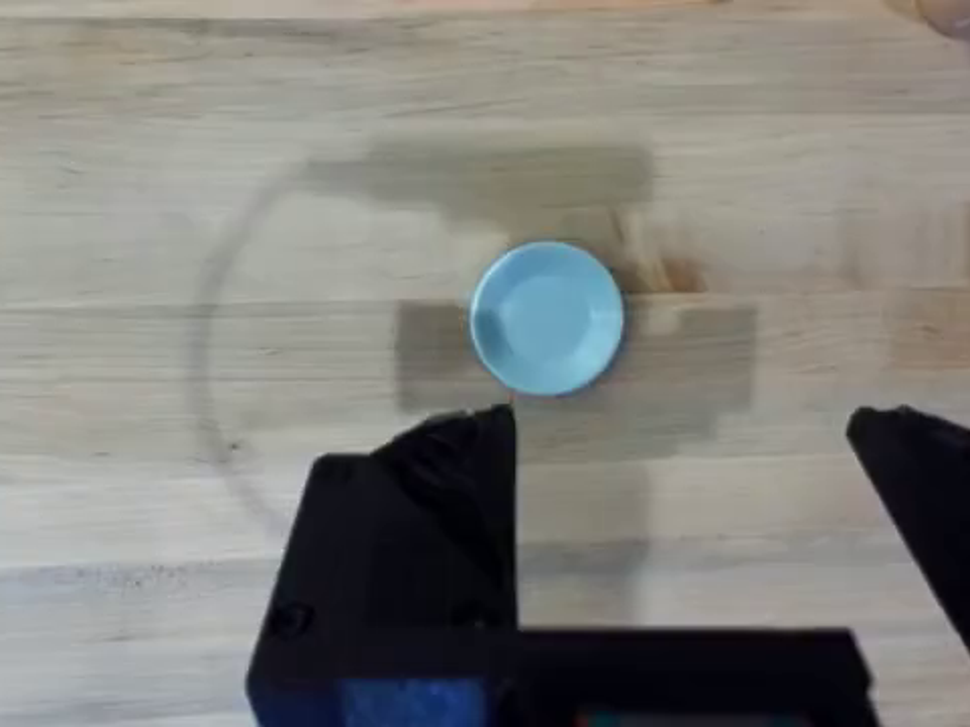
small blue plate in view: YES
